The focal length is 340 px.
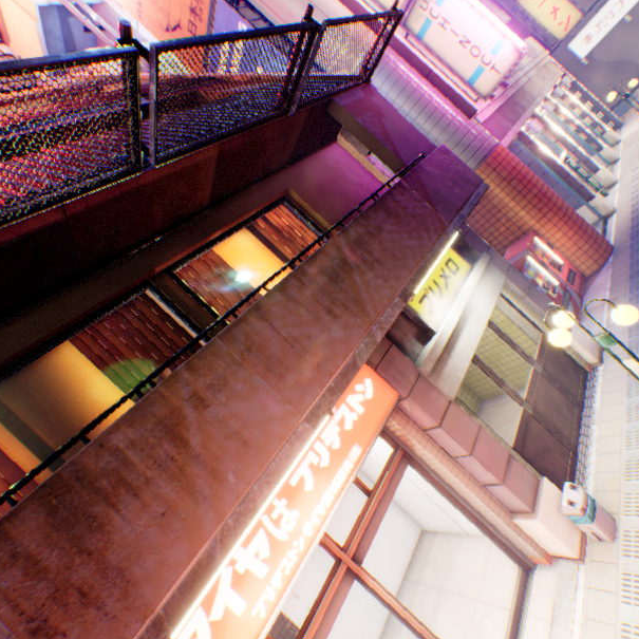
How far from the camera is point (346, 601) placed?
20.8 feet

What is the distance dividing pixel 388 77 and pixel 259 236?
23.5ft

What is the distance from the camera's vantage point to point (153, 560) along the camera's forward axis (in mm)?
2160

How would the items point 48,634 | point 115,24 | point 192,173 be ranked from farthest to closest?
1. point 115,24
2. point 192,173
3. point 48,634

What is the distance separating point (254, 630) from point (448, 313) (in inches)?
191

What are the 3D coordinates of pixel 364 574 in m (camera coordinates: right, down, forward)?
(0.54, 3.06, 4.07)

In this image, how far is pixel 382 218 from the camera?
15.5 ft

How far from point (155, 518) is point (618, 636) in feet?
17.0

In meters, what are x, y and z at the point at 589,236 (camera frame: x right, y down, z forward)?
(7.74, -2.39, 9.75)

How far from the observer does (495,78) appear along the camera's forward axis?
9649 mm

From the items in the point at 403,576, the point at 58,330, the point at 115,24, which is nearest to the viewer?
the point at 58,330

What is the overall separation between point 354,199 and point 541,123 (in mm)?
11651

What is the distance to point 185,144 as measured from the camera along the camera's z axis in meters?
3.73

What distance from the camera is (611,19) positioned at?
74.4 ft

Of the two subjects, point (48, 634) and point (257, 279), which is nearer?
point (48, 634)

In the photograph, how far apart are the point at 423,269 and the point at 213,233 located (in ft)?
10.2

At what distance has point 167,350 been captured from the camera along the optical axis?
4.41 m

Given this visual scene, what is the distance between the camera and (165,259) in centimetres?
458

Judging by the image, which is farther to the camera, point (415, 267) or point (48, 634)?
point (415, 267)

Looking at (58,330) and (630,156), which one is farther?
(630,156)

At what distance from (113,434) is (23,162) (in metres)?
3.68

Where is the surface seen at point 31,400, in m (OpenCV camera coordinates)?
(-3.30, 0.93, 3.83)

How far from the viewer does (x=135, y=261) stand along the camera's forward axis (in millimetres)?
4396
